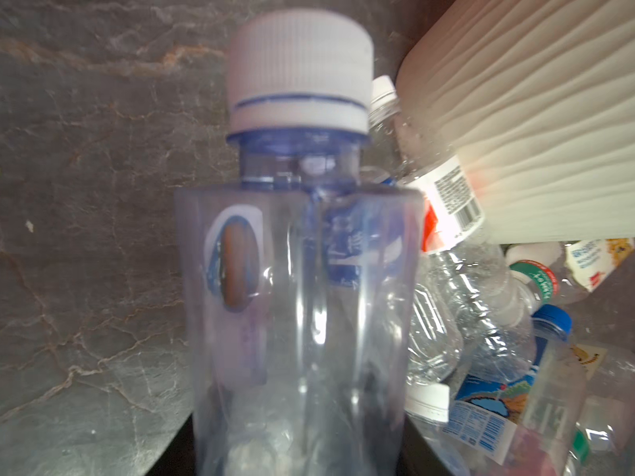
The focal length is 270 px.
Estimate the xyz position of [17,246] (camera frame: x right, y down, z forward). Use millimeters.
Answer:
(-149, 4, 122)

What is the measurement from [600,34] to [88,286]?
280 millimetres

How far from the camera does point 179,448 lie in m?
0.061

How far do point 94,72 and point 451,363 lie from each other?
0.268m

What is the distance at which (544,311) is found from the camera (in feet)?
0.900

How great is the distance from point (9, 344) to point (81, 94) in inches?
5.02

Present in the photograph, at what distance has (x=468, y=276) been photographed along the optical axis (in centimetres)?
19.1

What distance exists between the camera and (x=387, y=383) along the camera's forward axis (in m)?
0.065

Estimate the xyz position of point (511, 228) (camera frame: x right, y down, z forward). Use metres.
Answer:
(0.159, -0.007, 0.234)

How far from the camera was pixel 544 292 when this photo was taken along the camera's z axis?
0.252 meters

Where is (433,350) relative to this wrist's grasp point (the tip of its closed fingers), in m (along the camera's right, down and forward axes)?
(0.077, 0.013, 0.072)

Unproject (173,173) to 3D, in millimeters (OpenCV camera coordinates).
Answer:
(-91, -38, 161)

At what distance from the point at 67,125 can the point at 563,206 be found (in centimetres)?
30.7

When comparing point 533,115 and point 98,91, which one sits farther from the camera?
point 533,115

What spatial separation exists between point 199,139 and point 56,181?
0.079m

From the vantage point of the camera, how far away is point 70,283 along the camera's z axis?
0.130 m

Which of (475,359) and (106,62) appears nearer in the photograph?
(106,62)

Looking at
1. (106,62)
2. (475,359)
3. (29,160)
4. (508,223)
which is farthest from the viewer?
(508,223)

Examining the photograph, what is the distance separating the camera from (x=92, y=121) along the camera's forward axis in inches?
5.65

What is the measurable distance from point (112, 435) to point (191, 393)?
0.130 ft

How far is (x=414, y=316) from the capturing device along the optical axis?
0.163 m

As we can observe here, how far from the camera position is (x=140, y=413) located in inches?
5.43

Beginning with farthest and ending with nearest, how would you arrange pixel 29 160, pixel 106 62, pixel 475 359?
pixel 475 359 > pixel 106 62 > pixel 29 160

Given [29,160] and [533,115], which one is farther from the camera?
[533,115]

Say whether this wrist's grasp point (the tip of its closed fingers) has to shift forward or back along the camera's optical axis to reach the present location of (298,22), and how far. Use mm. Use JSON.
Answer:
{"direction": "back", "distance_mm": 44}

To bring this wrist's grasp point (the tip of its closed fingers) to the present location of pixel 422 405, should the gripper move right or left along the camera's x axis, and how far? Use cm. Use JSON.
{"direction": "right", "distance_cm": 7.4}

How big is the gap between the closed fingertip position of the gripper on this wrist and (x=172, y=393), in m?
0.096
